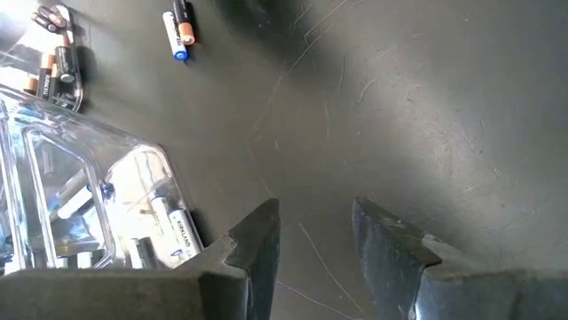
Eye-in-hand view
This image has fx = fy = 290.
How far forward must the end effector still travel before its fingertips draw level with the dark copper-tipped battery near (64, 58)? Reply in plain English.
Estimated 22.6 cm.
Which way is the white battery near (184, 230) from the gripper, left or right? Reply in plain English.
For the white battery near (184, 230), it's left.
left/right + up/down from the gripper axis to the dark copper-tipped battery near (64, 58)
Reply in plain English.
Shift 24.6 cm to the left and 5.2 cm up.
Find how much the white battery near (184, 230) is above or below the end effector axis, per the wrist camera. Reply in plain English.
Go 5.9 cm down.
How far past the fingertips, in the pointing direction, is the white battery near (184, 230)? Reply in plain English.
7.3 cm.
